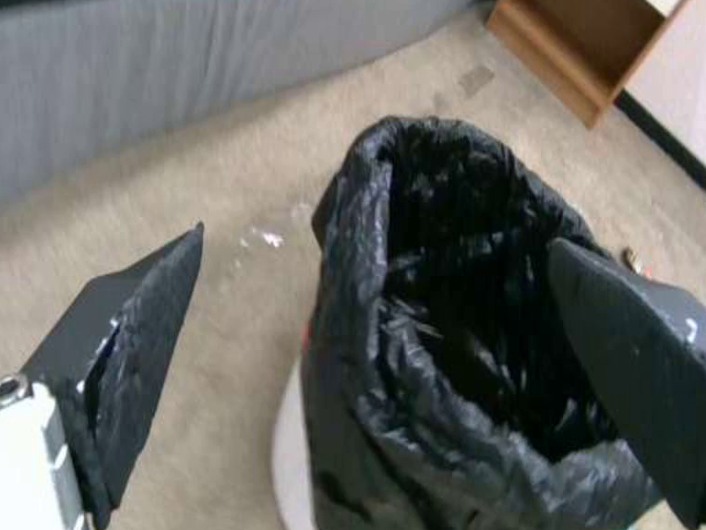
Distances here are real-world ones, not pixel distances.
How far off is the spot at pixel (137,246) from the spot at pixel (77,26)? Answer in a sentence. I'd say 7.1 inches.
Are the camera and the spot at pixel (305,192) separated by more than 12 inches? yes
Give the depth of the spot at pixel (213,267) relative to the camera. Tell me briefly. About 21.5 inches from the camera.
